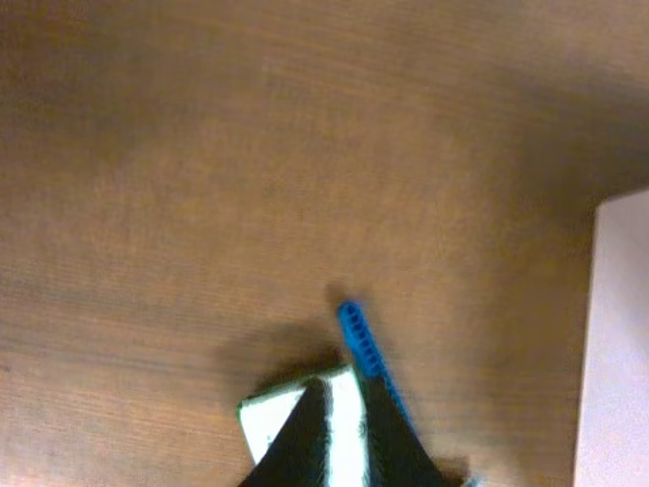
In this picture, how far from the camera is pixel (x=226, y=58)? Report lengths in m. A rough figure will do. It's 0.24m away.
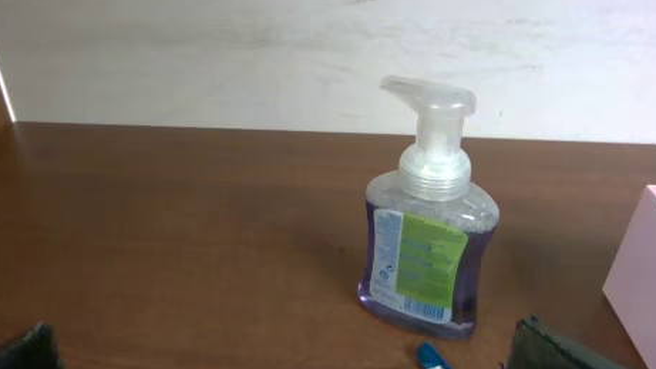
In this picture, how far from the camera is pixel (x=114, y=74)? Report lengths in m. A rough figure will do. It's 0.63m away.
